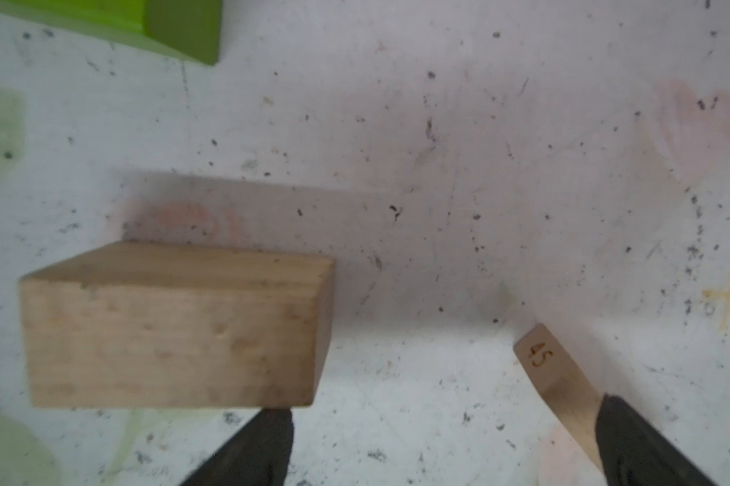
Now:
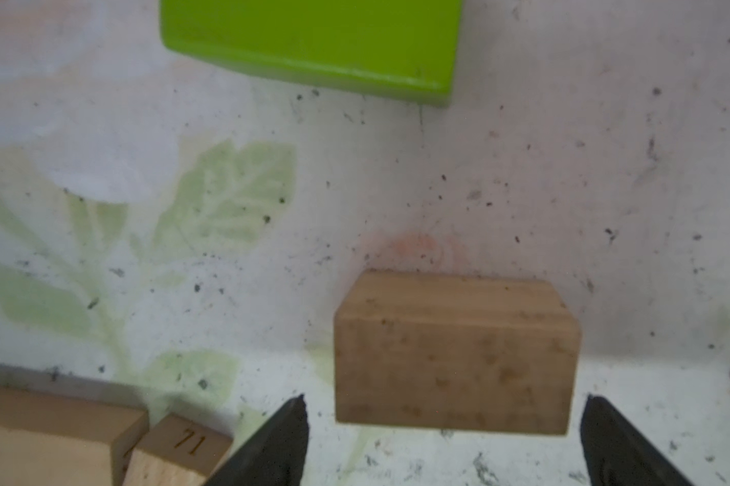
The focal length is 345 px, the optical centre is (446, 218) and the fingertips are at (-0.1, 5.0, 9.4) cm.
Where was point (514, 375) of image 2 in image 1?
[248, 344]
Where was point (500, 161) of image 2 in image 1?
[277, 129]
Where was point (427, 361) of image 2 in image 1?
[143, 331]
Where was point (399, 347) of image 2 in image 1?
[105, 316]
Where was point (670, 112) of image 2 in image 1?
[445, 96]
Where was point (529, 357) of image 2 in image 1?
[262, 324]
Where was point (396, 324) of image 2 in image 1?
[100, 289]
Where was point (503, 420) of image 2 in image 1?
[239, 394]
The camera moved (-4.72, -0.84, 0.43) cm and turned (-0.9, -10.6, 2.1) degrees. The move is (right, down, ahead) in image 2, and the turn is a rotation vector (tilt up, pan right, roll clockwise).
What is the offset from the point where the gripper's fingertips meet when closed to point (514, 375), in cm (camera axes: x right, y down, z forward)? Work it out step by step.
In image 1: (248, 344)
Lens distortion: small
Without the rotation = (248, 344) rotated by (0.9, 10.6, -2.1) degrees = (330, 334)
Disparity in x = 330 - 514 = -184 px
Pixels from centre = 330 - 446 = -116 px
Depth = (focal length · move right - pixels from centre · move ahead) / disparity = (345 · (-4.72) - (-116) · 0.43) / (-184) = (-1628.4 - (-49.88)) / (-184) = -1578.52 / (-184) = 8.6 cm
Right of the camera ≈ 1.7 cm
Down from the camera ≈ 3.7 cm
Offset = (right, down, depth) - fingertips = (1.7, 3.7, 8.6) - (-0.1, 5.0, 9.4) = (1.8, -1.3, -0.8) cm
Would closing now pinch that exact spot? maybe
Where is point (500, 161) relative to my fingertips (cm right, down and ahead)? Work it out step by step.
In image 1: (277, 129)
Lens distortion: small
Without the rotation = (277, 129) rotated by (0.9, 10.6, -2.1) degrees = (347, 134)
Disparity in x = 347 - 500 = -153 px
Pixels from centre = 347 - 446 = -99 px
Depth = (focal length · move right - pixels from centre · move ahead) / disparity = (345 · (-4.72) - (-99) · 0.43) / (-153) = (-1628.4 - (-42.57)) / (-153) = -1585.83 / (-153) = 10.4 cm
Right of the camera = (x - centre x) · depth / focal length = (500 - 446) · 10.4 / 345 = 1.6 cm
Down from the camera = (y - centre y) · depth / focal length = (161 - 218) · 10.4 / 345 = -1.7 cm
Offset = (right, down, depth) - fingertips = (1.6, -1.7, 10.4) - (-0.1, 5.0, 9.4) = (1.7, -6.7, 1.0) cm
Would closing now pinch that exact spot? no
